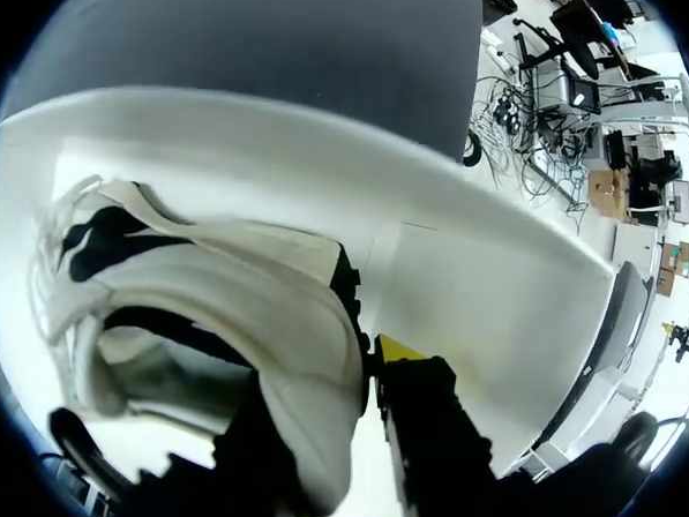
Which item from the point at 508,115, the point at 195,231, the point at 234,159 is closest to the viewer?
the point at 195,231

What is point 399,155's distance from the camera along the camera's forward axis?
15.8cm

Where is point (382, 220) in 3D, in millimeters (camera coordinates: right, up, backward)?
(26, 26, -164)

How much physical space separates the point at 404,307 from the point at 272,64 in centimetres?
19.3

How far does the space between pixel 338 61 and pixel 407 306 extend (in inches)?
7.03

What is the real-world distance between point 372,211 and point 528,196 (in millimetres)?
1383

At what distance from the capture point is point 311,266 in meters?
0.122

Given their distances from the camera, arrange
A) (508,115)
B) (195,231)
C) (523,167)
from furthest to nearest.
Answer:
1. (523,167)
2. (508,115)
3. (195,231)

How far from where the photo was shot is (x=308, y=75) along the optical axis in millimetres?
137

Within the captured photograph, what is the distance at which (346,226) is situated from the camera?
0.161 meters

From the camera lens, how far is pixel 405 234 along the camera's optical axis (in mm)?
158

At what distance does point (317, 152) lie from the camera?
149 millimetres

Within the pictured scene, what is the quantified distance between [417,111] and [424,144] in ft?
0.091

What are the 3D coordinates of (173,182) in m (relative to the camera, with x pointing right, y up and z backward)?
(-0.119, 0.051, -0.133)

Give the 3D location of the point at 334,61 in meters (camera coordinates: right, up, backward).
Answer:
(-0.009, 0.145, -0.137)

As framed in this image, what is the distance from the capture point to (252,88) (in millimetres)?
132

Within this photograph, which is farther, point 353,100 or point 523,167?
point 523,167

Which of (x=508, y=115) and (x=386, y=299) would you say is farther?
(x=508, y=115)

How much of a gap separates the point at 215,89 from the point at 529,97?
1.635 m

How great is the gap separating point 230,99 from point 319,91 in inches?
2.53

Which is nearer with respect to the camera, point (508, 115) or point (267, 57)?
point (267, 57)

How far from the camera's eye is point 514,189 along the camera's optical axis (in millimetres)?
1027

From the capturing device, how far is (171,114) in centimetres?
12.6
